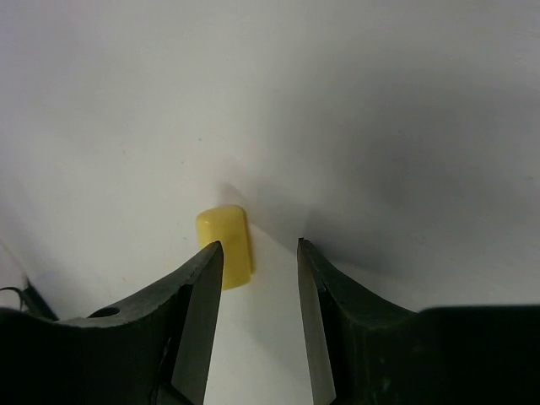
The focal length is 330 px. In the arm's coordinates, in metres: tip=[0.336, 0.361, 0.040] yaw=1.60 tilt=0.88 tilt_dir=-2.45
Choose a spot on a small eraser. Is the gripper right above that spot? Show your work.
Small eraser: pixel (224, 224)
Going straight down, the gripper lands at: (274, 241)
Offset right in the image ≈ -0.021 m
Offset up in the image ≈ 0.009 m
Image right, in the arm's axes = (cos(yaw), sin(yaw)) = (cos(1.60), sin(1.60)) = (-0.029, 1.000)
Image up, in the arm's axes = (-sin(yaw), cos(yaw)) = (-1.000, -0.029)
Move = offset right × image right + offset up × image up = -0.021 × (-0.029, 1.000) + 0.009 × (-1.000, -0.029) = (-0.008, -0.021) m
New position = tip + move = (0.336, 0.361) + (-0.008, -0.021) = (0.328, 0.340) m
Length of the move = √((-0.008)² + (-0.021)²) = 0.022 m
Lined up (within 0.02 m)? 0.022 ≥ 0.02, so no
